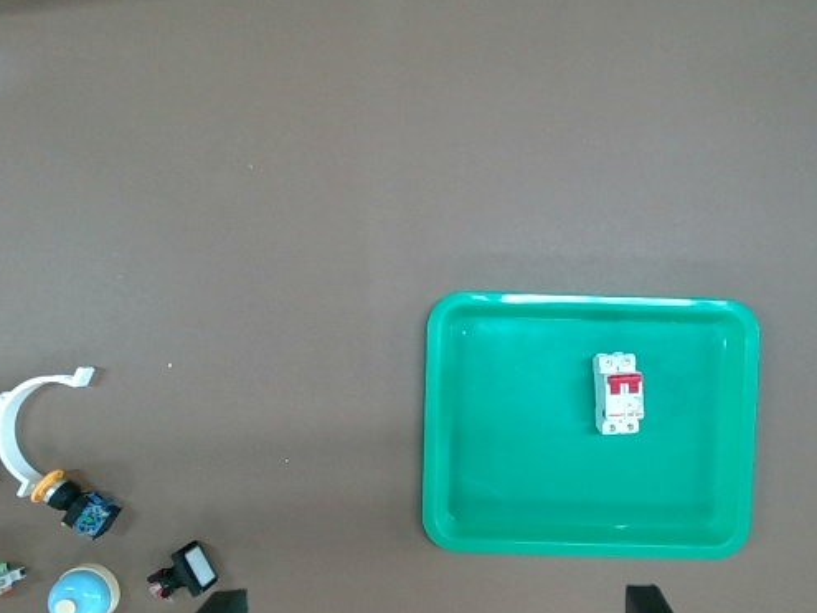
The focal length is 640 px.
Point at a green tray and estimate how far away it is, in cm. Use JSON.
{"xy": [525, 478], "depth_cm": 67.1}
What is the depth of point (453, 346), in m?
0.658
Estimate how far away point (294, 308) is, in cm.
66.6
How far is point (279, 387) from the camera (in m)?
0.671
